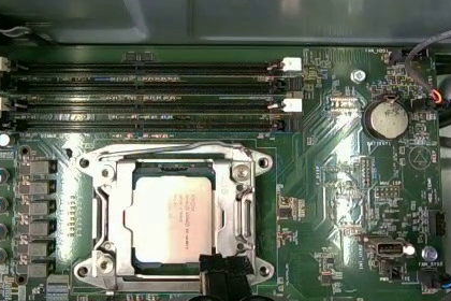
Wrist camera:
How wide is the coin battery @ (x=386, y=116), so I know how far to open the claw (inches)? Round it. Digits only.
1

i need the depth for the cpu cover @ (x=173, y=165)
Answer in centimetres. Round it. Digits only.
22

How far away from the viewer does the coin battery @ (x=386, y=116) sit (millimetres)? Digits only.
223

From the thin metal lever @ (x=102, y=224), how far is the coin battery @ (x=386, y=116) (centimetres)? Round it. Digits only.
16

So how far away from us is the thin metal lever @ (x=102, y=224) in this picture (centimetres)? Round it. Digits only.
22

